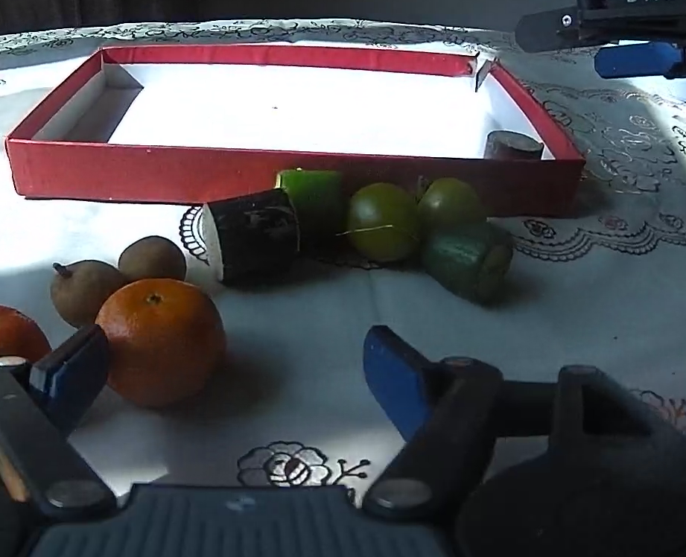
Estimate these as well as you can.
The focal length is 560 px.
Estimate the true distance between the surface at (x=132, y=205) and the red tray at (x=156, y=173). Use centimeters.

Roughly 2.5 cm.

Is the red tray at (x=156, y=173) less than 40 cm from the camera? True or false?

true

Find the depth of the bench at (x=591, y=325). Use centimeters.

The bench at (x=591, y=325) sits about 22.7 cm away.

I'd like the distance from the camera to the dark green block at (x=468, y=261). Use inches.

Approximately 8.7 in.

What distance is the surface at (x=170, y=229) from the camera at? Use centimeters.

The surface at (x=170, y=229) sits about 25.3 cm away.

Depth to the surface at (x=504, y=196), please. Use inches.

Estimated at 11.2 in.

